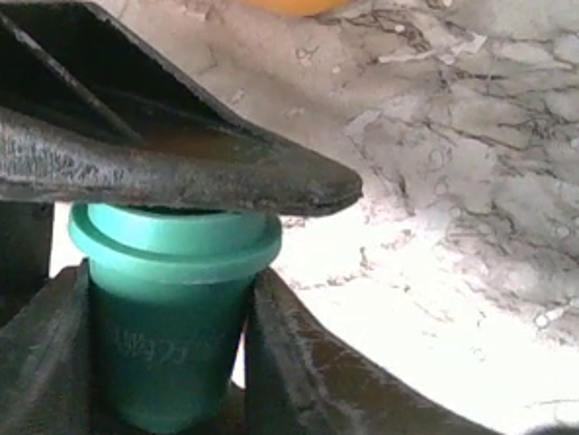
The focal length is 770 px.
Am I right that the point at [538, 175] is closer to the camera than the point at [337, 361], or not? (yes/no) no
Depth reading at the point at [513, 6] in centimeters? 34.8
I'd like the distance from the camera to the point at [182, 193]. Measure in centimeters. 12.1
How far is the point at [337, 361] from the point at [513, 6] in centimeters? 28.8
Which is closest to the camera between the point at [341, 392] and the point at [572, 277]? point at [341, 392]
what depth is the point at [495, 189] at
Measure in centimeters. 32.7
